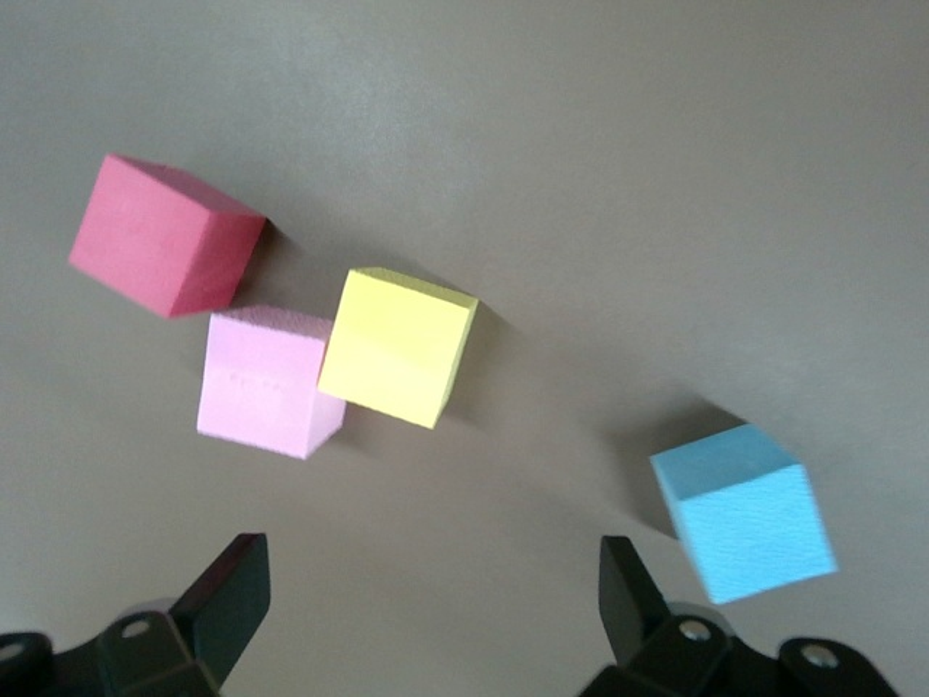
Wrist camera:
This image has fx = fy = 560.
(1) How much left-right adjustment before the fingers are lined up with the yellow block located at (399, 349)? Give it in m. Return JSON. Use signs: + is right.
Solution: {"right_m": -0.023}
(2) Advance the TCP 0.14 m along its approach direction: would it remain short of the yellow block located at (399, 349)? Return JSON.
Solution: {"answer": false}
